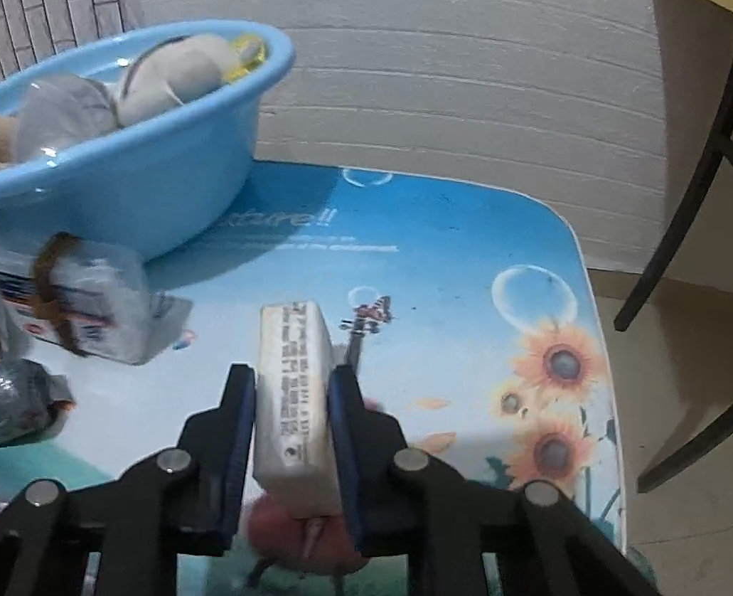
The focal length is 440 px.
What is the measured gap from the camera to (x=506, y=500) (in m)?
0.073

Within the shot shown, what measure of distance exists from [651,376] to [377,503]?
1008mm

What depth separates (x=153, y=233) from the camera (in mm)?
196

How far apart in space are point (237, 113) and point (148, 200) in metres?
0.063

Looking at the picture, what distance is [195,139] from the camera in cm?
17.4

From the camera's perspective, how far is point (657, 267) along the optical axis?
76.0 cm

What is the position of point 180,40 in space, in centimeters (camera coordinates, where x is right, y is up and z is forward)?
(-9.8, 14.2, 19.4)

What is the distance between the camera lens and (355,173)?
296 millimetres

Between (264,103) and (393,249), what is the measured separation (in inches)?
25.56

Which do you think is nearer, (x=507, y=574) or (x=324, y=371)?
(x=507, y=574)

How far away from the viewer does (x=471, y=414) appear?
17.4 cm

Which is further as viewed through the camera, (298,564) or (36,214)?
(36,214)

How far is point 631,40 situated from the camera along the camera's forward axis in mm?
544

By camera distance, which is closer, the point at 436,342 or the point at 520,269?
the point at 436,342

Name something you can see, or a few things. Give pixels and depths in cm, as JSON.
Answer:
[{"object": "white wrapped block", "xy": [294, 395], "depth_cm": 11.2}]

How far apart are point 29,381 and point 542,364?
0.227 m

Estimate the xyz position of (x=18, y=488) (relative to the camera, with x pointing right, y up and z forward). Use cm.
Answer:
(-13.9, -8.5, 12.7)

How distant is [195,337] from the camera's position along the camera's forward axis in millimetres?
192
